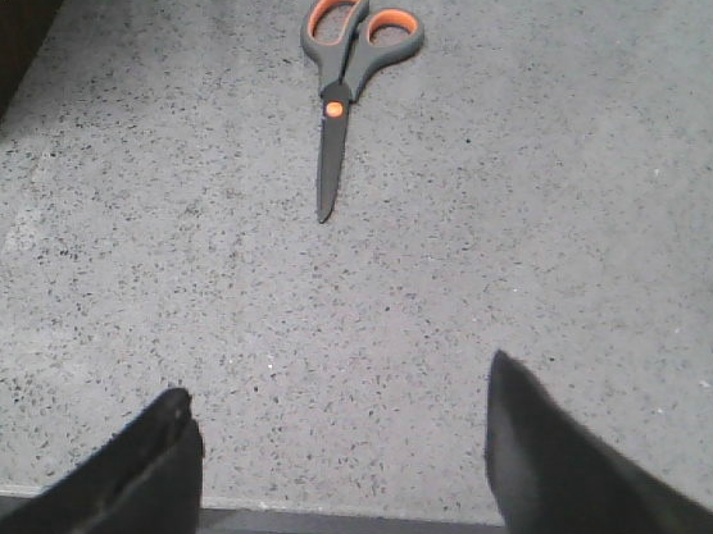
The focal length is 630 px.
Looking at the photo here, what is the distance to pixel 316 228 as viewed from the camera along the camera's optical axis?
328 millimetres

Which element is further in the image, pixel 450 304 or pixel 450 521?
pixel 450 304

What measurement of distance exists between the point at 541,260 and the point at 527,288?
21 millimetres

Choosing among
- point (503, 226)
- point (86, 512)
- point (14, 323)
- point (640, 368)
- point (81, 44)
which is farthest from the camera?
point (81, 44)

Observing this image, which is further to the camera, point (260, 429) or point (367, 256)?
point (367, 256)

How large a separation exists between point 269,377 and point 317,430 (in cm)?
3.2

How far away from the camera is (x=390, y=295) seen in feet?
1.019

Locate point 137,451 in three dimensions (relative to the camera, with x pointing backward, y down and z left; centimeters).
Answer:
(-8.8, 2.6, 3.1)

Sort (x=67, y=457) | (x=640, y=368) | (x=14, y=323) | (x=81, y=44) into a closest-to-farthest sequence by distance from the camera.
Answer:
1. (x=67, y=457)
2. (x=14, y=323)
3. (x=640, y=368)
4. (x=81, y=44)

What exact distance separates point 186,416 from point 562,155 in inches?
12.91

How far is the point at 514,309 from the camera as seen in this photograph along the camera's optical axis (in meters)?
0.315

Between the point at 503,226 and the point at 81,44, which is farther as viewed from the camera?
the point at 81,44

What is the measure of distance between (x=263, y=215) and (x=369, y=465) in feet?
0.451

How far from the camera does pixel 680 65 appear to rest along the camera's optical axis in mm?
447

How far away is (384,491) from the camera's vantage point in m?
0.259

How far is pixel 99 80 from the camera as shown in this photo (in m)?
0.366

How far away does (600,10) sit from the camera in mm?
474

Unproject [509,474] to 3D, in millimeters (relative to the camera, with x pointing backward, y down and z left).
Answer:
(-106, 34, -25)

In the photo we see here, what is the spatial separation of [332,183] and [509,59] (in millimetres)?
171

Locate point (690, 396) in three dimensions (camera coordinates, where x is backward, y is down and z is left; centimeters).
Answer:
(-30.1, 6.0, -15.4)

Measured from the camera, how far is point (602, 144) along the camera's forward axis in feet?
1.283

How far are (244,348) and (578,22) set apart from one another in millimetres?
349

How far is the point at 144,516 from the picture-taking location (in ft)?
0.284
